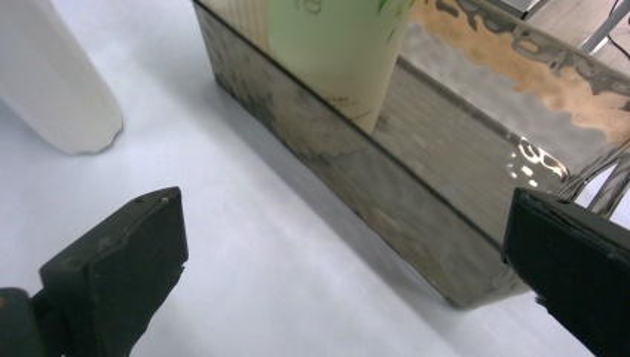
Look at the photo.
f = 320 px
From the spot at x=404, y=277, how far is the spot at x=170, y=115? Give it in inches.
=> 8.3 inches.
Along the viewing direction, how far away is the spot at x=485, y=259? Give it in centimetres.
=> 13.9 centimetres.
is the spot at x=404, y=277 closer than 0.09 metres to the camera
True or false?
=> False.
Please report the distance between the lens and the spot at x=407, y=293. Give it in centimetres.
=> 19.3 centimetres.
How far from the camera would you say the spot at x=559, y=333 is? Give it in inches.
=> 7.3 inches.
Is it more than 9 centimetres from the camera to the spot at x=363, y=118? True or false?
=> True.
